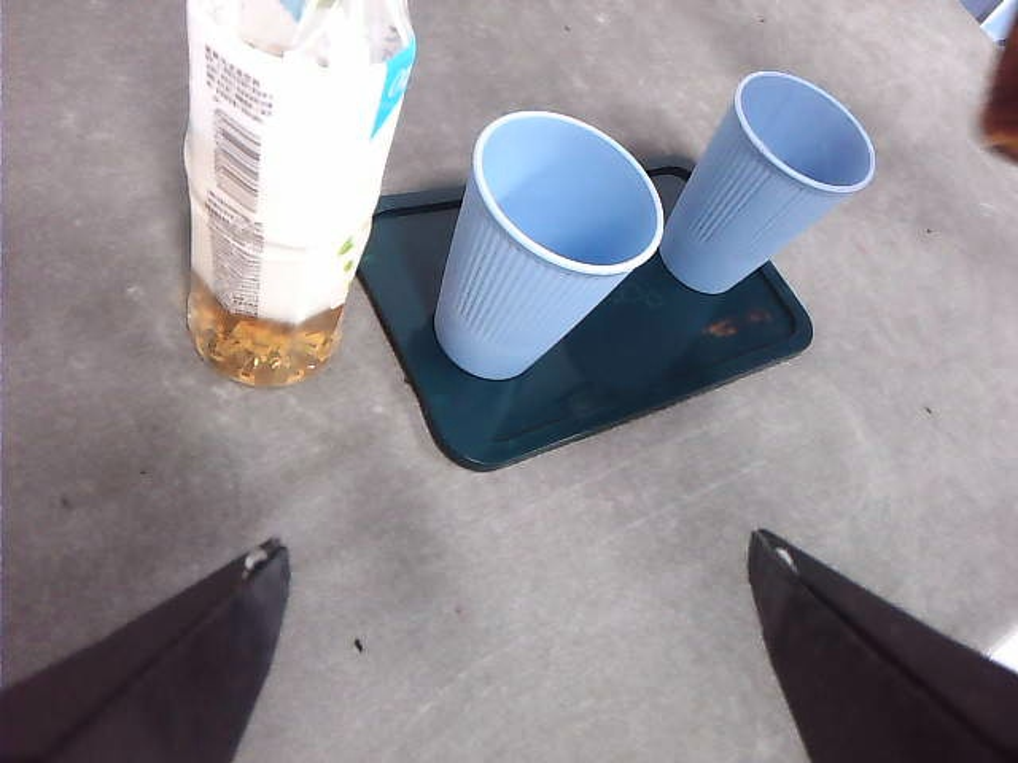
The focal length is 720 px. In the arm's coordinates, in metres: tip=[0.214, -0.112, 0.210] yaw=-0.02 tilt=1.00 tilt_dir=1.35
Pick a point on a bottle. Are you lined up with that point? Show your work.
Bottle: pixel (298, 80)
Going straight down, the gripper lands at: (373, 744)
Offset right in the picture ≈ -0.058 m
Offset up in the picture ≈ 0.129 m
Picture right, in the arm's axes = (cos(yaw), sin(yaw)) = (cos(-0.02), sin(-0.02)) = (1.000, -0.020)
Picture up, in the arm's axes = (-sin(yaw), cos(yaw)) = (0.020, 1.000)
Move = offset right × picture right + offset up × picture up = -0.058 × (1.000, -0.020) + 0.129 × (0.020, 1.000) = (-0.055, 0.130) m
Goal = tip + move = (0.214, -0.112) + (-0.055, 0.130) = (0.159, 0.018) m
Length of the move = √((-0.055)² + 0.130²) = 0.141 m
Lined up (within 0.02 m)? 0.141 ≥ 0.02, so no
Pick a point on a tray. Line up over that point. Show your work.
Tray: pixel (659, 342)
Going straight down, the gripper lands at: (373, 744)
Offset right in the picture ≈ 0.142 m
Offset up in the picture ≈ 0.216 m
Picture right, in the arm's axes = (cos(yaw), sin(yaw)) = (cos(-0.02), sin(-0.02)) = (1.000, -0.020)
Picture up, in the arm's axes = (-sin(yaw), cos(yaw)) = (0.020, 1.000)
Move = offset right × picture right + offset up × picture up = 0.142 × (1.000, -0.020) + 0.216 × (0.020, 1.000) = (0.146, 0.213) m
Goal = tip + move = (0.214, -0.112) + (0.146, 0.213) = (0.360, 0.101) m
Length of the move = √(0.146² + 0.213²) = 0.258 m
Lined up before moving (within 0.02 m)? 0.258 ≥ 0.02, so no
